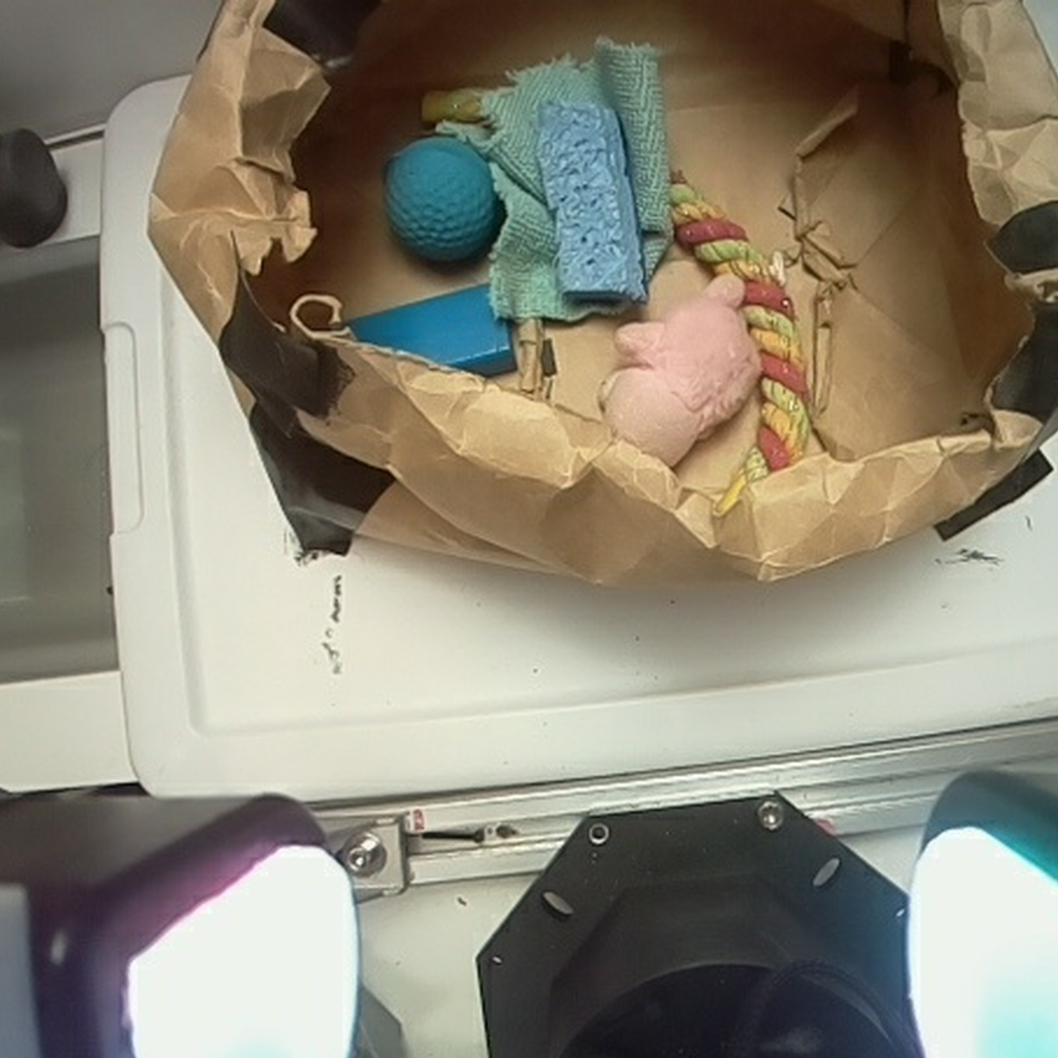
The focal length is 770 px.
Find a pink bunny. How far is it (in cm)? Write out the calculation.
Pixel: (690, 367)
Opposite edges: (659, 321), (714, 426)
Size in the image = sqrt((714 - 659)**2 + (426 - 321)**2) = 119 px
Actual size ~ 4.1 cm
Depth = focal length * actual size / size in the image = 770 * 4.1 / 119 = 26.5 cm
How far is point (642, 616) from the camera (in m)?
0.279
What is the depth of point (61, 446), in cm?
32.2
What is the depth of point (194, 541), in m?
0.283
